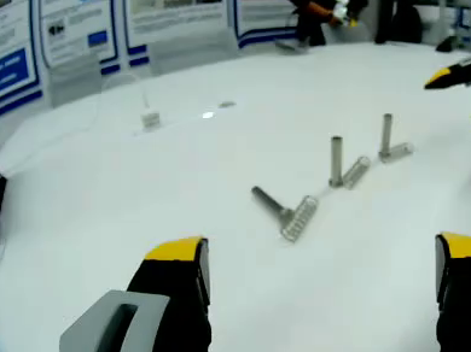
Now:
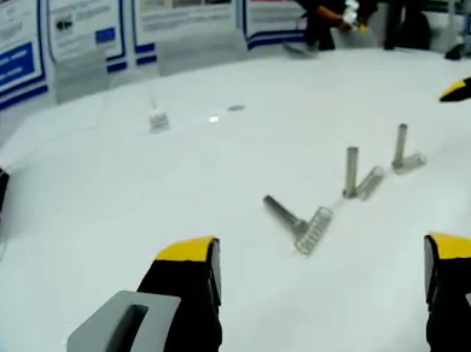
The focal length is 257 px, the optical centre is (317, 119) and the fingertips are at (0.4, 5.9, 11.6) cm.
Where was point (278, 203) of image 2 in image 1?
[265, 193]
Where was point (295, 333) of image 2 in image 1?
[283, 321]
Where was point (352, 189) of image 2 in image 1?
[337, 179]
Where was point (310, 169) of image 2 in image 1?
[298, 160]
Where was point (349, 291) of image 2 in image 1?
[336, 277]
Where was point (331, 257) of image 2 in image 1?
[319, 245]
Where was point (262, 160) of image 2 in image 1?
[251, 154]
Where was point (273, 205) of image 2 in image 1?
[260, 195]
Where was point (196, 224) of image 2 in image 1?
[187, 219]
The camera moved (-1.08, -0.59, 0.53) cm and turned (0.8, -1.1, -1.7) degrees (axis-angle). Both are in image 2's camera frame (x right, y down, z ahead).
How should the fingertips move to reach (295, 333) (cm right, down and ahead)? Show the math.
Same point in image 1: (283, 321)
Lens distortion: too large to triangulate
Estimated depth ≈ 12.7 cm
Right of the camera ≈ -1.5 cm
Down from the camera ≈ 14.3 cm
From the fingertips = (right, down, depth) − fingertips = (-1.5, 14.3, 12.7) − (0.4, 5.9, 11.6) = (-1.9, 8.4, 1.1) cm
Between the fingers? no
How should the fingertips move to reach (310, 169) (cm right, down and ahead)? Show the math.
Same point in image 1: (298, 160)
Lens distortion: small
With the camera's turn undone = (298, 160) rotated by (-0.8, 1.1, 1.7) degrees = (302, 163)
Parallax in x = 302 − 310 = -8 px, too small to triangulate
Estimated depth ≈ 31.8 cm
Right of the camera = (x − centre x) × depth ÷ focal length = (310 − 317) × 31.8 ÷ 257 = -0.9 cm
Down from the camera = (y − centre y) × depth ÷ focal length = (169 − 119) × 31.8 ÷ 257 = 6.2 cm
From the fingertips = (right, down, depth) − fingertips = (-0.9, 6.2, 31.8) − (0.4, 5.9, 11.6) = (-1.3, 0.3, 20.2) cm
Between the fingers? no
